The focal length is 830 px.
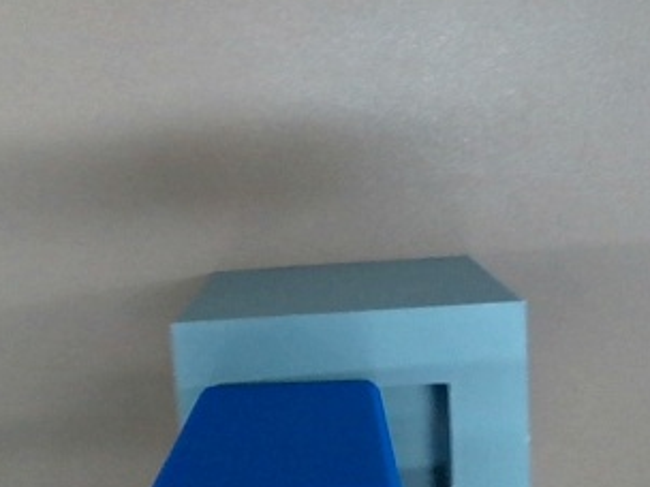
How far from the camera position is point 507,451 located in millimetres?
218

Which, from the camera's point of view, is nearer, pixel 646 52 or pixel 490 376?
pixel 490 376

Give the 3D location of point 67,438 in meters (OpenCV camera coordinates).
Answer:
(-0.093, 0.071, 0.295)

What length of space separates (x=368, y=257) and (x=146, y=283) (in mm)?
78

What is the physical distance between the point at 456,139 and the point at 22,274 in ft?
0.52

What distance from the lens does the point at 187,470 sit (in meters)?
0.16

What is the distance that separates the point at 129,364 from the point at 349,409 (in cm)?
12.7

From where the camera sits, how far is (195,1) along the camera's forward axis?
0.913ft

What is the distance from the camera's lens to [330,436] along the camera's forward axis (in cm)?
17.4

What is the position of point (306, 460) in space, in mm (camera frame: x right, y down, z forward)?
(-4, 43, 162)

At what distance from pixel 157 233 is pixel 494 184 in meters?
0.12

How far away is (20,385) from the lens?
0.29m

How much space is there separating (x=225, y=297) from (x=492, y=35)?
0.13 metres

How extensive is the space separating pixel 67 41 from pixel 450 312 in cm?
16.1

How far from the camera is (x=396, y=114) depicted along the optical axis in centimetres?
28.3

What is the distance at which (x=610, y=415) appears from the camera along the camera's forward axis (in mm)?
295

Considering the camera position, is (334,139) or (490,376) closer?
(490,376)

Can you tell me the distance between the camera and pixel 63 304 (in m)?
0.29

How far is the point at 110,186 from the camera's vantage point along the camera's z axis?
0.28 metres

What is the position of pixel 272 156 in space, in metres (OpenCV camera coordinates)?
(-0.018, -0.030, 0.284)
